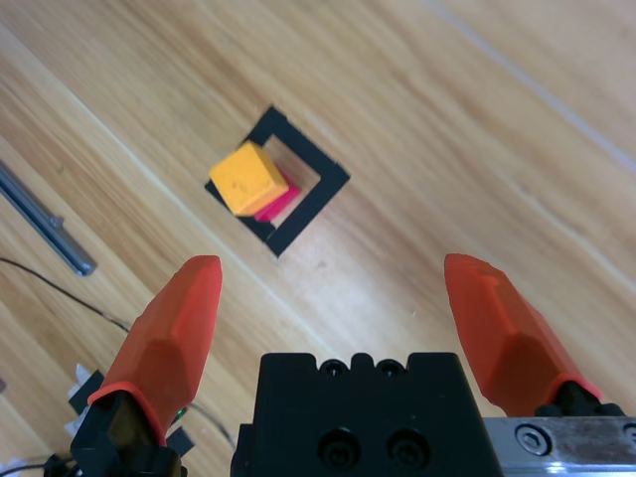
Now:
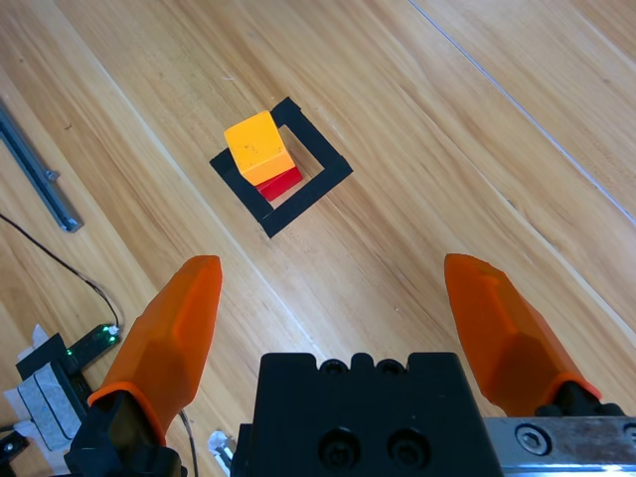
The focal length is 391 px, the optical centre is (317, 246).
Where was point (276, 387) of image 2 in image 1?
on the gripper
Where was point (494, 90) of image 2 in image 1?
[494, 64]
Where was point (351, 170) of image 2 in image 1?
[348, 176]
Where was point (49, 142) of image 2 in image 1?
[46, 188]
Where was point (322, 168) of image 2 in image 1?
[318, 178]
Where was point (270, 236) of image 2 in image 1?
[277, 255]
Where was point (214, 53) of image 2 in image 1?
[187, 67]
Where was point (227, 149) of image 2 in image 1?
hidden
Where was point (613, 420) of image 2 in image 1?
on the gripper
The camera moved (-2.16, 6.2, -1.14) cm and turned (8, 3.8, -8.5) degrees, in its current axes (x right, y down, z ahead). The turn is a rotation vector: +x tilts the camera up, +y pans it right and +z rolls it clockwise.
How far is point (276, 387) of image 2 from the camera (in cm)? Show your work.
Match in image 1: it moves with the camera, so can't triangulate
Estimated depth ~ 7.5 cm
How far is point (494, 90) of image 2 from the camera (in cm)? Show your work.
Match in image 1: (494, 64)
Lens distortion: small
With the camera's turn undone = (494, 64) rotated by (-8, -3.8, 8.5) degrees = (475, 154)
Parallax in y = 154 - 90 = 64 px
Pixels from centre = 154 - 246 = -92 px
Depth = (focal length * move down - pixels from centre * move ahead) / parallax = (391 * 6.2 - (-92) * (-1.14)) / 64 = (2424.2 - 104.88) / 64 = 2319.32 / 64 = 36.2 cm
